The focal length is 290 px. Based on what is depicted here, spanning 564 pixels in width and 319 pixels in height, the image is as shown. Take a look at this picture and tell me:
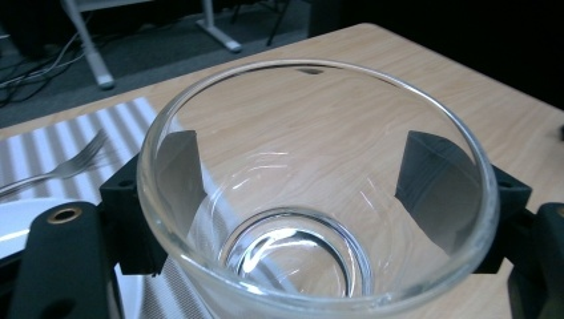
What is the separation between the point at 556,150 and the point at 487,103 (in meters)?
0.108

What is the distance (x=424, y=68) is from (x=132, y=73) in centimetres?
162.5

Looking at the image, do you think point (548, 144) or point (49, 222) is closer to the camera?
point (49, 222)

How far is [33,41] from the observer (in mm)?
1683

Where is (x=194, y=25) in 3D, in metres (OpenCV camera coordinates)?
(-0.646, -0.992, 2.126)

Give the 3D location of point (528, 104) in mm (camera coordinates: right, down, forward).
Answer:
(379, -85, 441)

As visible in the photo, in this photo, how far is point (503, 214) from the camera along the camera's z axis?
7.7 centimetres

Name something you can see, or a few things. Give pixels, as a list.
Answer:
- glass (319, 265)

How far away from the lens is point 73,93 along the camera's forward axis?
4.950 ft

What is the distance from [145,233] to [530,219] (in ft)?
0.337

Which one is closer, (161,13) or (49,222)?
(49,222)

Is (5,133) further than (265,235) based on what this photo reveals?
Yes

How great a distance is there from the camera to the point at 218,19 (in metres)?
2.188

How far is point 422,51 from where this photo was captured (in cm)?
54.4

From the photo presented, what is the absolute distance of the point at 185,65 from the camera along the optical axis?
68.37 inches

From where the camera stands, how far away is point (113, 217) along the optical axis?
76 mm

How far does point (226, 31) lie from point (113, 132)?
194.2 cm

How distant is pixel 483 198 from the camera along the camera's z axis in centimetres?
7.5
